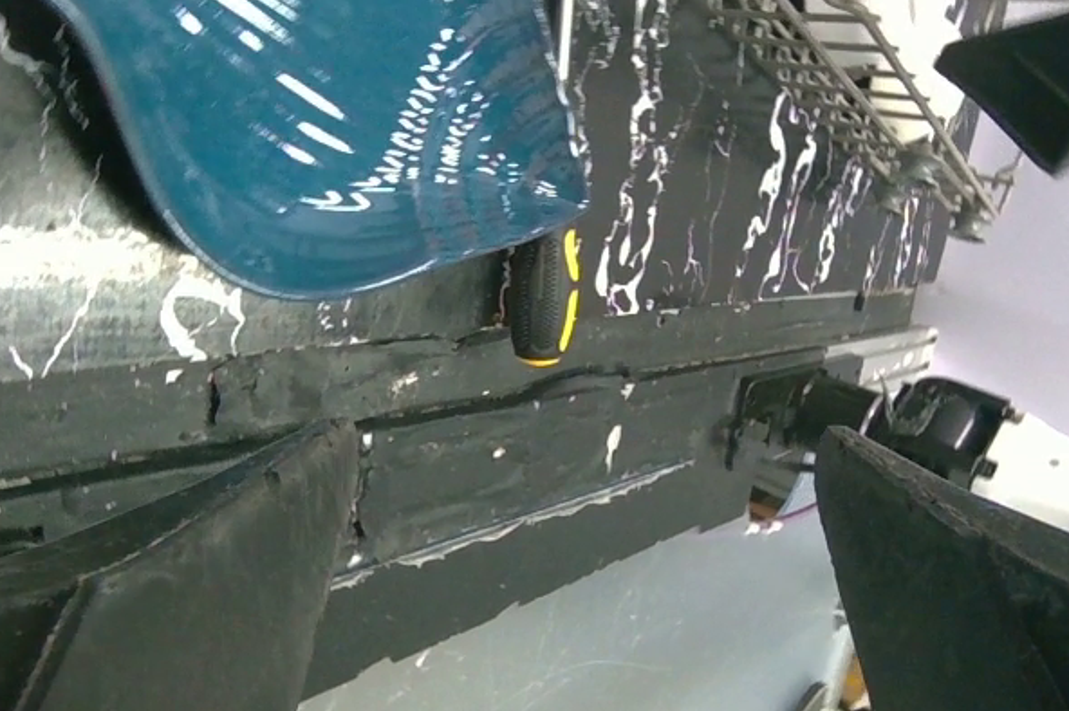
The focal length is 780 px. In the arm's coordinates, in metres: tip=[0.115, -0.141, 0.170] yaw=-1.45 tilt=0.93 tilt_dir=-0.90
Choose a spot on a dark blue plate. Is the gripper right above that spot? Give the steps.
Dark blue plate: at (318, 40)
Spot straight below the gripper: (252, 279)
Offset right in the picture ≈ 0.043 m
Offset up in the picture ≈ 0.062 m
Picture right, in the arm's axes = (cos(yaw), sin(yaw)) = (cos(-1.45), sin(-1.45)) = (0.121, -0.993)
Picture up, in the arm's axes = (-sin(yaw), cos(yaw)) = (0.993, 0.121)
Move = offset right * picture right + offset up * picture up = 0.043 * (0.121, -0.993) + 0.062 * (0.993, 0.121) = (0.067, -0.035) m
New position = tip + move = (0.115, -0.141) + (0.067, -0.035) = (0.182, -0.176) m
Distance to move = sqrt(0.067^2 + (-0.035)^2) = 0.076 m
Lined up (within 0.02 m)? 0.076 >= 0.02, so no
